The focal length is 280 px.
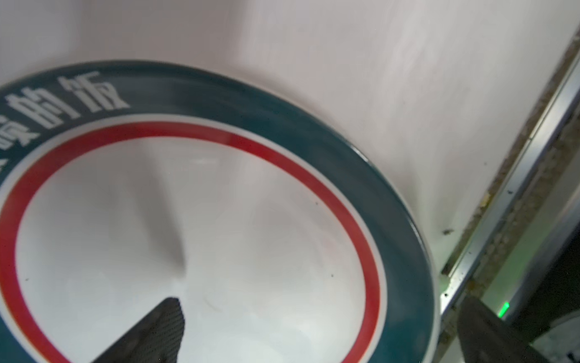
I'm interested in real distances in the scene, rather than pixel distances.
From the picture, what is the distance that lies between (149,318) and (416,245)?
0.084 metres

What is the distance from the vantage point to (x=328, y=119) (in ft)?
0.296

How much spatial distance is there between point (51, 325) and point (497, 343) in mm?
164

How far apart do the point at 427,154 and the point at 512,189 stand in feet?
0.152

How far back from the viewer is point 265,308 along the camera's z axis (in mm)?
130

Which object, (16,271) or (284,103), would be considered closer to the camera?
(284,103)

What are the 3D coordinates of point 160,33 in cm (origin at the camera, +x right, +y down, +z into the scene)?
(-3.7, -4.1, 8.4)

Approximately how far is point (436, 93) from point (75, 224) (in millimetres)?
136

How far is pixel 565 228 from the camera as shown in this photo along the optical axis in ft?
0.311

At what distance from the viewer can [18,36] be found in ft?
0.290

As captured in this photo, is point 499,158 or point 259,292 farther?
point 259,292

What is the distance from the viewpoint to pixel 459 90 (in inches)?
3.23

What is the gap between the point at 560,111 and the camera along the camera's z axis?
0.089 meters

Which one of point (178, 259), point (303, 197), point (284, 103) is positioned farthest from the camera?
point (178, 259)

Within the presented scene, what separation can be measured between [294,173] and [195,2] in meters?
0.056

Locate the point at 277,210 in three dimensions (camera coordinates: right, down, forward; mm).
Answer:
(-4, 10, 107)

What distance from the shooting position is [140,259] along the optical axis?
12.3cm

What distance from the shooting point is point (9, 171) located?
0.097 m

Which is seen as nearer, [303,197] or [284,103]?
[284,103]

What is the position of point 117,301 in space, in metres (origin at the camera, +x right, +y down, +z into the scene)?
(-0.071, 0.046, 0.133)

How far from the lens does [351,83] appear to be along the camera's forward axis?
0.084 m

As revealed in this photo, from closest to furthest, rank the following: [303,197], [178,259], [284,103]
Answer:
[284,103] → [303,197] → [178,259]

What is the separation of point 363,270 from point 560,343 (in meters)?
0.071
